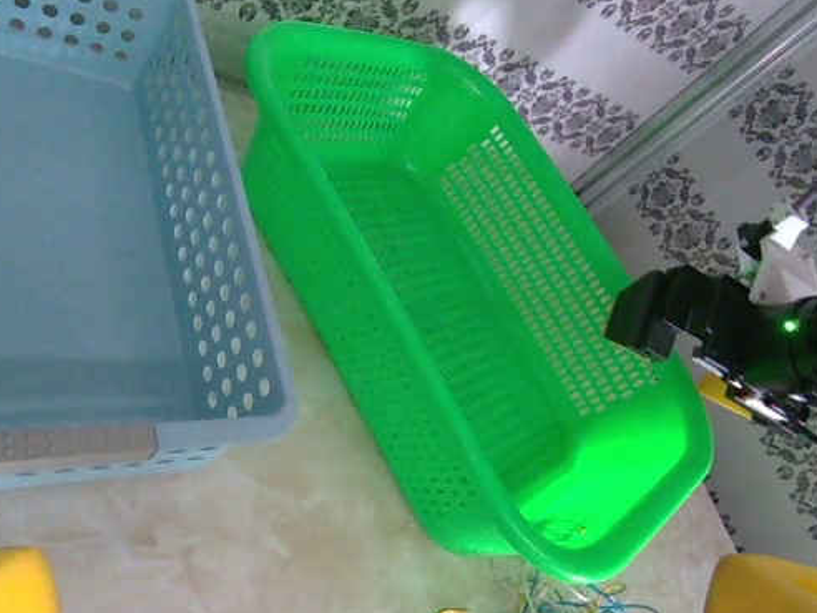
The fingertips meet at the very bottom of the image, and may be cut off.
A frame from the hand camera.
the light blue basket near (63,308) offset left or right of the jaws: left 6.3 inches
